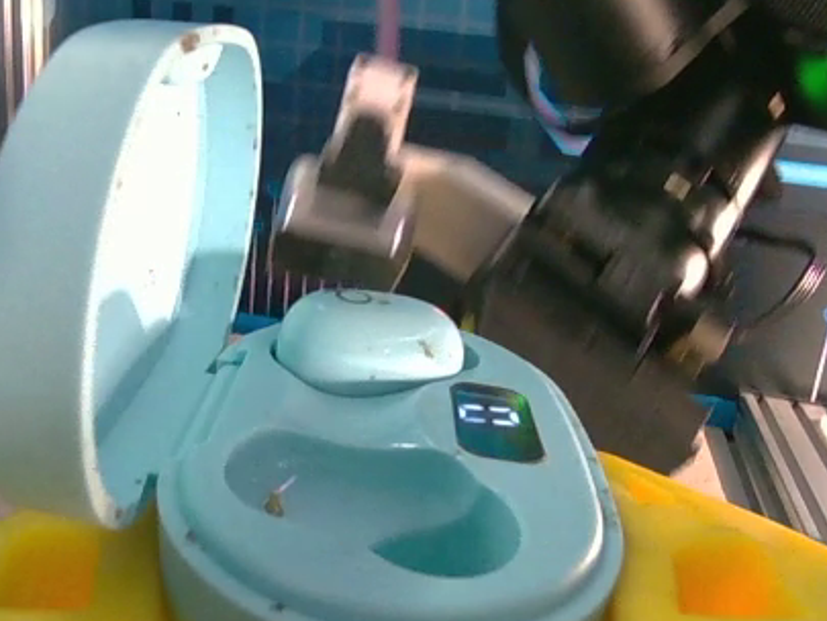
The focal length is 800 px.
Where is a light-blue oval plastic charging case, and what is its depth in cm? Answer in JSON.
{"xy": [391, 530], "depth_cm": 6.7}
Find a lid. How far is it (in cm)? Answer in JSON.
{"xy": [70, 407], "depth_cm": 5.6}
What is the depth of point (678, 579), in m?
0.068
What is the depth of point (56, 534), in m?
0.069
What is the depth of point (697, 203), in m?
0.239
